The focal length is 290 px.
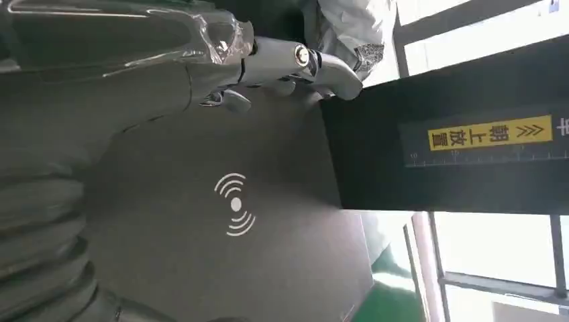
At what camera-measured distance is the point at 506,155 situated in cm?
26.1

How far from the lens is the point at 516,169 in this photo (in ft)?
0.850

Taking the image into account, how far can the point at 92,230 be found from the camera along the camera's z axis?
0.164 m

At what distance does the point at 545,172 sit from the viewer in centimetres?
24.7

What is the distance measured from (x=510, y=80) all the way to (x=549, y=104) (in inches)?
1.33

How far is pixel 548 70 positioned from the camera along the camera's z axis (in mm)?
232

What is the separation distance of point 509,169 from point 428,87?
0.105m

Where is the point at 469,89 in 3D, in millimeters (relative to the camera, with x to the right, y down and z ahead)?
(173, -68, 268)

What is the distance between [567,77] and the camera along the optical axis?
226 mm

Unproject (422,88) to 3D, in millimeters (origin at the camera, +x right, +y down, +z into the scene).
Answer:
(141, -75, 294)

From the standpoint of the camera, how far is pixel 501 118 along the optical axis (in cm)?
25.7

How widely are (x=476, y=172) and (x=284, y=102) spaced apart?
0.683 ft

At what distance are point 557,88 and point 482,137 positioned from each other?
6.2 centimetres

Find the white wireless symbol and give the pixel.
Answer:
(235, 204)

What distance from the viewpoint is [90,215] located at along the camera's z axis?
0.541 feet
